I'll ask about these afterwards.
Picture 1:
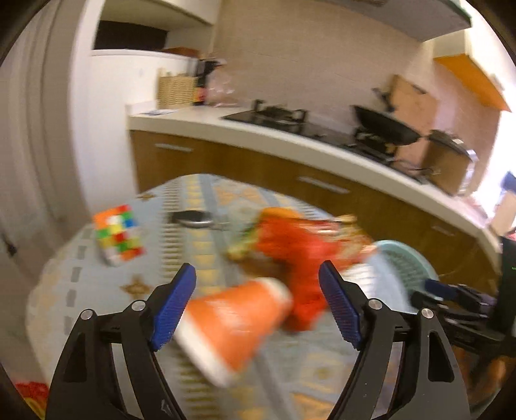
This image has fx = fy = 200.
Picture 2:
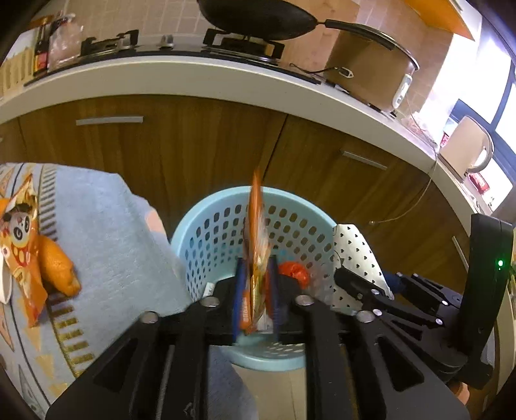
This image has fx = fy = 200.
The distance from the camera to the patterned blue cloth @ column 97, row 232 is 0.140 m.
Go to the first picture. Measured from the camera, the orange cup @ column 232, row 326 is 0.156 m away.
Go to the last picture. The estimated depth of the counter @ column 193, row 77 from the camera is 0.209 m.
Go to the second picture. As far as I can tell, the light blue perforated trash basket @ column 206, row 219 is 0.287 m from the camera.
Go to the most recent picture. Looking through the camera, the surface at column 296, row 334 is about 0.063 m away.
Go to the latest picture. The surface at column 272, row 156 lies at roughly 0.352 m from the camera.
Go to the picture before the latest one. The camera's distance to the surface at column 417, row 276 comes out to 0.444 m.
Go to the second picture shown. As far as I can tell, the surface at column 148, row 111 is 0.244 m from the camera.
